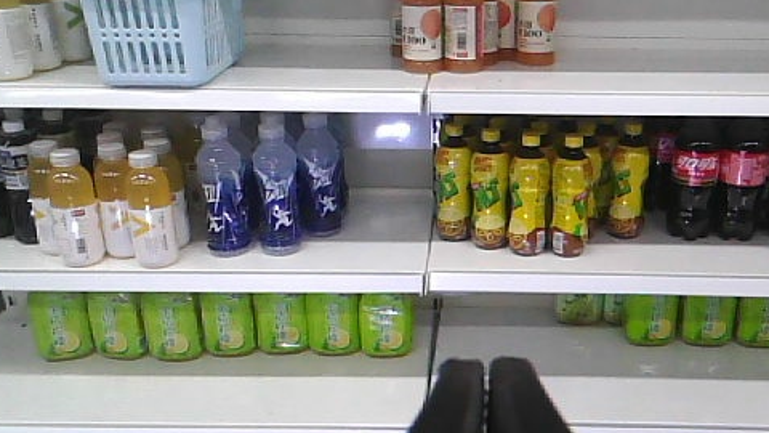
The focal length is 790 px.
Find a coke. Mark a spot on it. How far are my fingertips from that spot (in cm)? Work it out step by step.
Where the fingertips would meet: pixel (487, 416), depth ≈ 12.0 cm
Coke: pixel (697, 148), depth ≈ 133.8 cm
Ahead = object depth - fingertip depth = 133.8 - 12.0 = 121.8 cm
Right of the fingertips ≈ 35.5 cm
Down from the fingertips ≈ -14.8 cm
Straight-line distance = √(ahead² + right² + down²) = √(121.8² + 35.5² + (-14.8)²) = 127.7 cm
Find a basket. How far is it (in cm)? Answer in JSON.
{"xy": [162, 7], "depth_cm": 108.9}
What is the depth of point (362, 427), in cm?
119.6
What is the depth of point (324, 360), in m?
1.31
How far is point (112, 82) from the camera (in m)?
1.14
